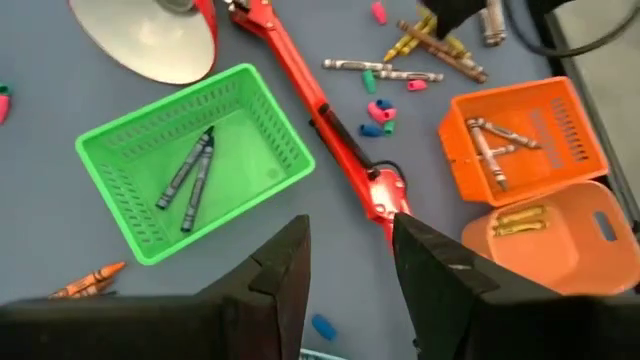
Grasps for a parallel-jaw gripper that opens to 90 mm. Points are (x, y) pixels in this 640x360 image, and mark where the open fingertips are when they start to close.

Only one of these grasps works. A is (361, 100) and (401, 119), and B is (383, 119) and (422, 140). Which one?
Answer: A

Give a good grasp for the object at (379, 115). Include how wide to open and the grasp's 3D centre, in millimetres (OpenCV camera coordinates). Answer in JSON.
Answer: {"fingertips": [[359, 87], [399, 150]], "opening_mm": 83, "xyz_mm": [66, -69, 355]}

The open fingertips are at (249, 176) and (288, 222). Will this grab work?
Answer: Yes

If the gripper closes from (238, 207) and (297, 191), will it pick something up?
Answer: No

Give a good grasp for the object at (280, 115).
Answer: [[152, 97], [183, 145]]

